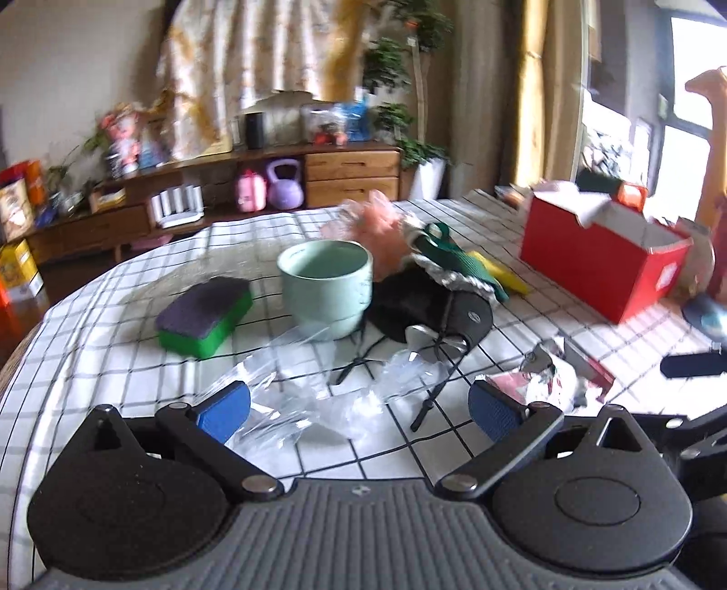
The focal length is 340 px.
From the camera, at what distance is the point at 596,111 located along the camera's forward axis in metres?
1.52

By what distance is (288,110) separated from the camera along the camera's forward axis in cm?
175.0

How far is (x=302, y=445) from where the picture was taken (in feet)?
0.75

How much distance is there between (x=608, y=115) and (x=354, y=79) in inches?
66.85

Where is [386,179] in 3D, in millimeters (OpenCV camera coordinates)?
(144, -667, 1780)

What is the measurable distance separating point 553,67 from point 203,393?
2.13 metres

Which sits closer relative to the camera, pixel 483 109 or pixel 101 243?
pixel 101 243

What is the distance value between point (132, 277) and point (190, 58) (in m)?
1.59

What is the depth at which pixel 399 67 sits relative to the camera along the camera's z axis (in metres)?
1.53

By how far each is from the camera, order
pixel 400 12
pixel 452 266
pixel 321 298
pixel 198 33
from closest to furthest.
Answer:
pixel 321 298 → pixel 452 266 → pixel 198 33 → pixel 400 12

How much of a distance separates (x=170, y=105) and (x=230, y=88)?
0.34 m

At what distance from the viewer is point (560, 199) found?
19.03 inches

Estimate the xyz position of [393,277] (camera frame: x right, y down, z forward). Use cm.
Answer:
(3.6, -2.6, 36.3)

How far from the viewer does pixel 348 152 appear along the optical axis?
164.3cm

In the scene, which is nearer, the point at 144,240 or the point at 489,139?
the point at 144,240

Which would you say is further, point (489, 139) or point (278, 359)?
point (489, 139)

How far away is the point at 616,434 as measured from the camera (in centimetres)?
7.1

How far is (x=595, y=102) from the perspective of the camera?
1.48m

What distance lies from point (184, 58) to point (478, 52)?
1597mm

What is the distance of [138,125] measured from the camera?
1439 mm

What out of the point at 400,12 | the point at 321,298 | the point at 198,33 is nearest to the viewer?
the point at 321,298

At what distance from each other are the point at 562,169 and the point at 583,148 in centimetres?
24.8

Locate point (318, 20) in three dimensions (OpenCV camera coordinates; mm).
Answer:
(-228, -1555, 1392)
